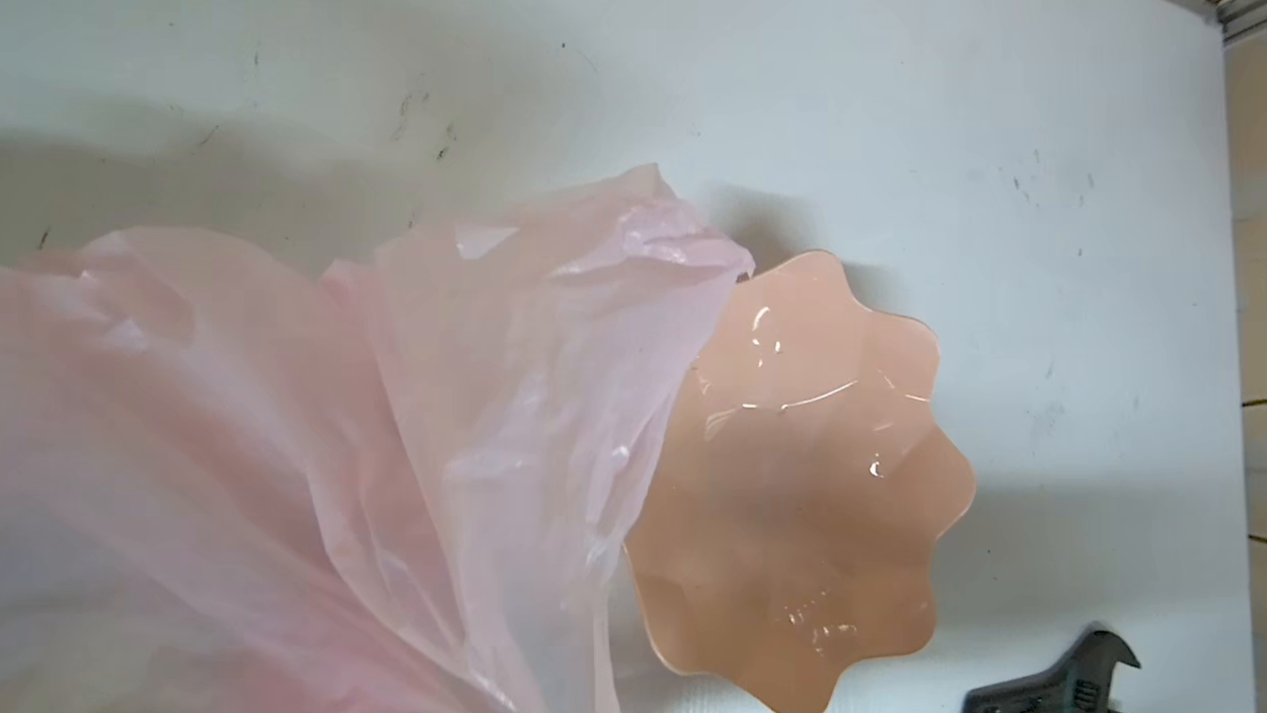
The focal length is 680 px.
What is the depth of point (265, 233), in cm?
34.8
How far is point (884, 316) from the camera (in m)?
0.44
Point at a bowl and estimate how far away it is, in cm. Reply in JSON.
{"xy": [810, 486], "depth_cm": 46.7}
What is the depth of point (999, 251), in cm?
56.7
